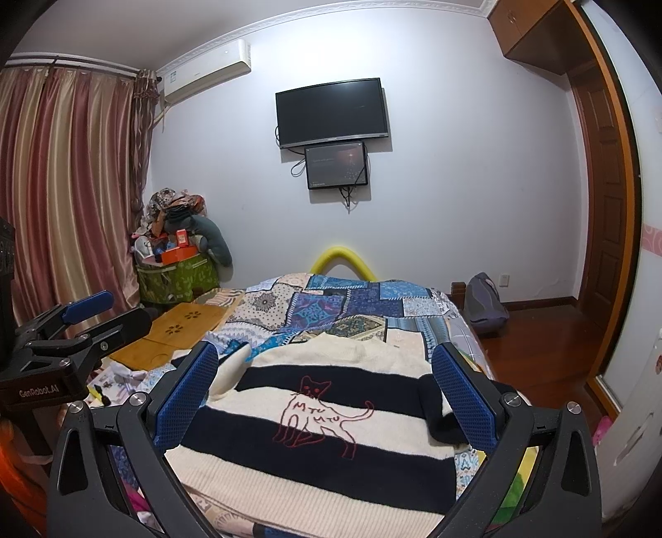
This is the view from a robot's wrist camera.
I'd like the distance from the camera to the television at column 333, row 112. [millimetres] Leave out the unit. 1413
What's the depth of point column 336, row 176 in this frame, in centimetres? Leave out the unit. 154.4
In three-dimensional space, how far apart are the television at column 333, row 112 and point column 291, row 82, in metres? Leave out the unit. 0.448
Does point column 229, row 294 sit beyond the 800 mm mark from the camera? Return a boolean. True
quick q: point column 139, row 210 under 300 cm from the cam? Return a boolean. True
